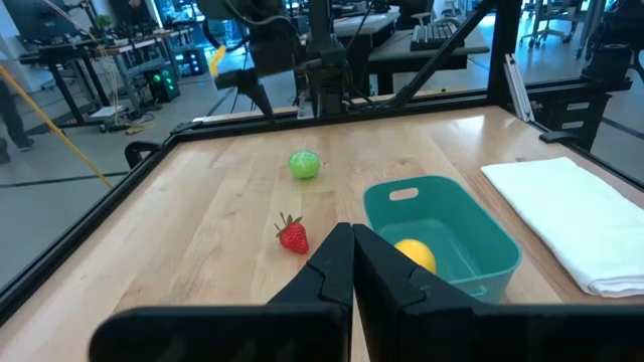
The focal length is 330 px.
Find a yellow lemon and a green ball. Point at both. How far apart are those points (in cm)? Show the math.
Yellow lemon: pixel (413, 246), depth ≈ 29.9 cm
Green ball: pixel (305, 160), depth ≈ 50.5 cm
Gap across the image ≈ 14.6 cm
Depth gap = 50.5 - 29.9 = 20.6 cm
Total distance = √(gap across the image² + depth gap²) = √(14.6² + 20.6²) = 25.2 cm
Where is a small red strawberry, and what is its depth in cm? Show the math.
Pixel: (292, 235)
Edge pixels: (277, 236), (304, 230)
Apparent size = √((304 - 277)² + (236 - 230)²) = 28 px
Physical size ≈ 3.2 cm
Distance from the camera = focal length · physical size / apparent size = 330 · 3.2 / 28 = 37.7 cm
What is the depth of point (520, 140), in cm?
55.1
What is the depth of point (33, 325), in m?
0.325
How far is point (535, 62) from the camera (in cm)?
368.8
